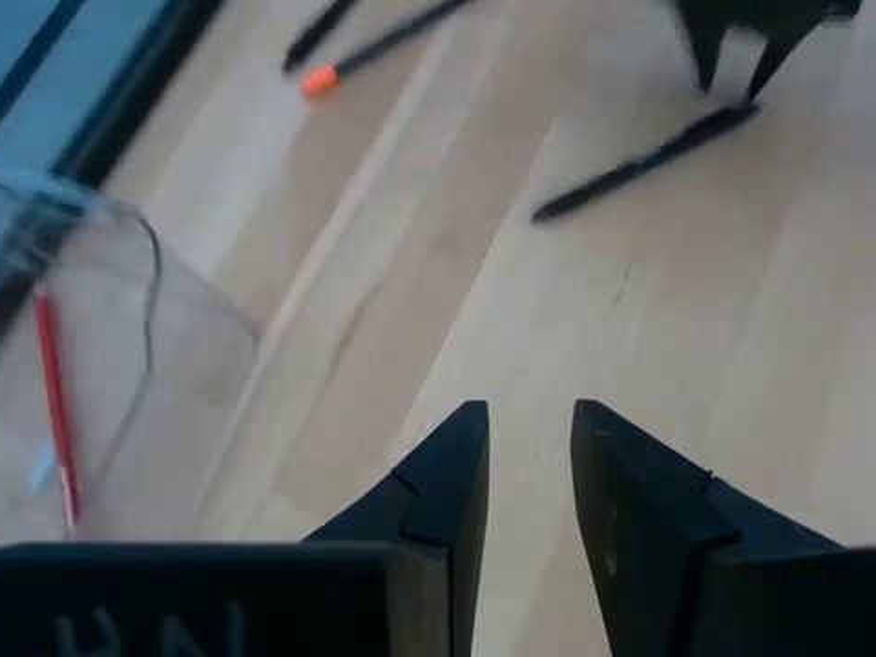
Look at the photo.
How far must I translate sideways so my jaws align with the red stick? A rough figure will do.

Left: 26cm

How far does the hand need to go straight ahead to be even with the red stick? A rough figure will do.

23cm

